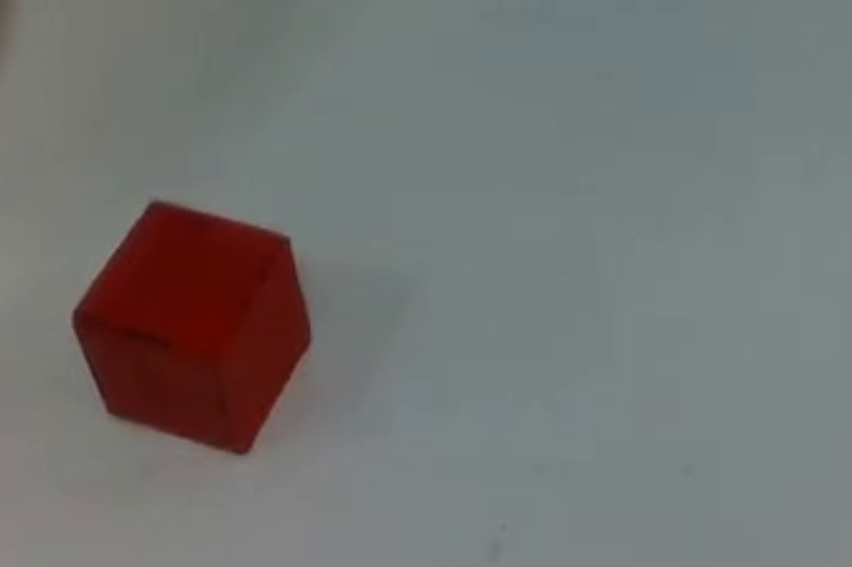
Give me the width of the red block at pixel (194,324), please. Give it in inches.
Best guess: 2.6 in.
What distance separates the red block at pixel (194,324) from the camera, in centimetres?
Roughly 42.8 cm from the viewpoint.
